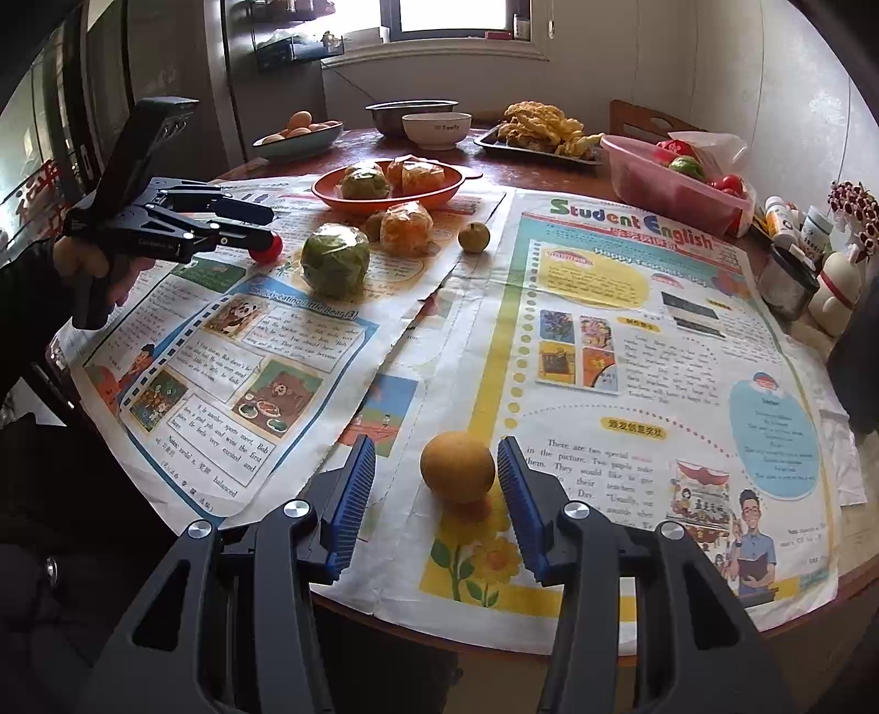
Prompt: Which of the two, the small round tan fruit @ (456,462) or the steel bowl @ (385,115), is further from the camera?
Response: the steel bowl

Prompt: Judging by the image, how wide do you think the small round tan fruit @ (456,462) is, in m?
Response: 0.027 meters

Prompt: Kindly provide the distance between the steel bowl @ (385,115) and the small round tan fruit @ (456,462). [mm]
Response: 646 millimeters

